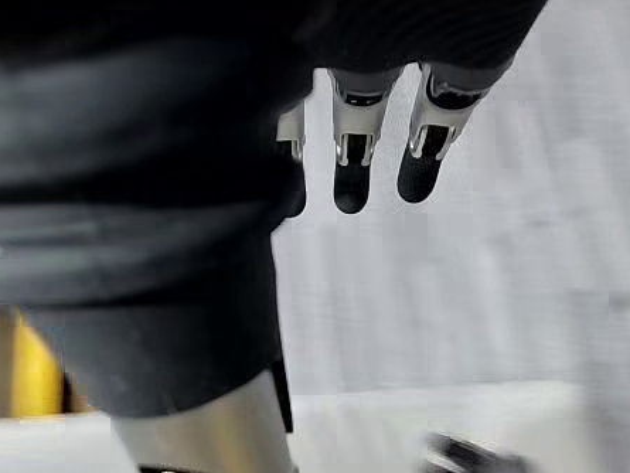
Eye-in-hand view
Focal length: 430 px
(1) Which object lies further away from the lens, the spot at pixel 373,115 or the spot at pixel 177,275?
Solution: spot at pixel 373,115
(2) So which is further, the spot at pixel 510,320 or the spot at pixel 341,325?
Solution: spot at pixel 341,325
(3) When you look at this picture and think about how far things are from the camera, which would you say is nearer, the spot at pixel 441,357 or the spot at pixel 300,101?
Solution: spot at pixel 300,101
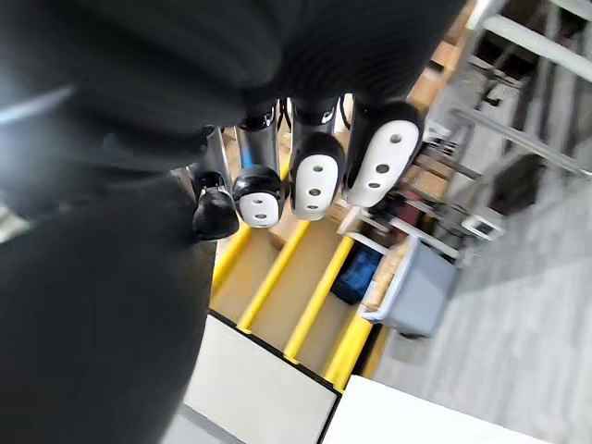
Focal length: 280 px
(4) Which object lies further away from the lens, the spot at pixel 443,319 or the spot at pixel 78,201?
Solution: spot at pixel 443,319
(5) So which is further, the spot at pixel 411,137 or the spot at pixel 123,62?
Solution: spot at pixel 411,137
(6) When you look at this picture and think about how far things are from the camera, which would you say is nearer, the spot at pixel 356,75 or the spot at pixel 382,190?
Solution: spot at pixel 356,75
